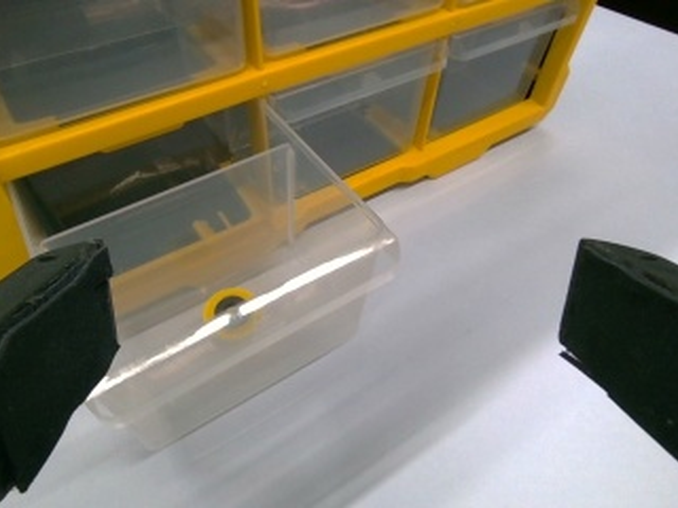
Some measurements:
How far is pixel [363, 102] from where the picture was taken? Pixel [363, 102] sits about 270 mm away.
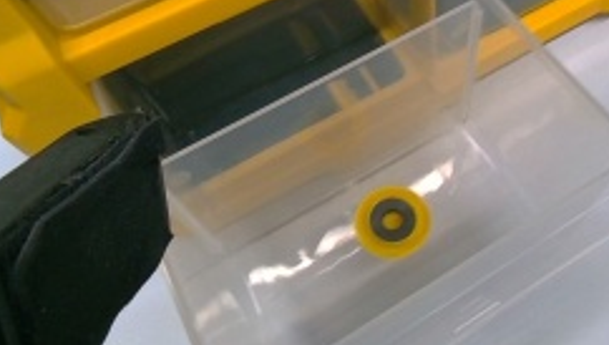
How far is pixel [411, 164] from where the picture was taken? Pixel [411, 164] sits about 249 mm away.
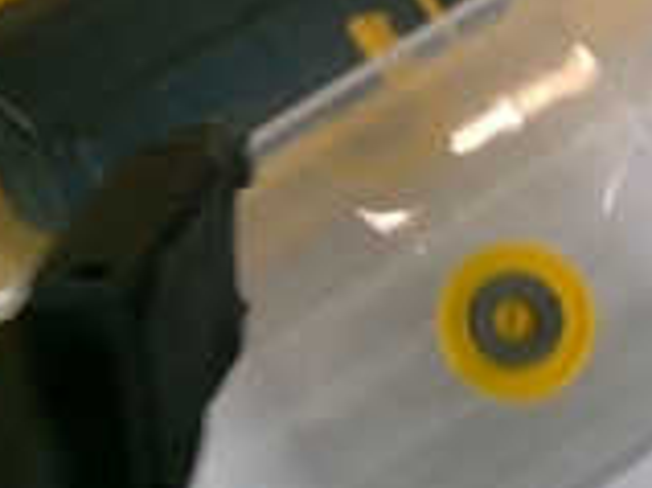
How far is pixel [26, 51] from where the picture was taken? Pixel [26, 51] sits about 198 mm away.
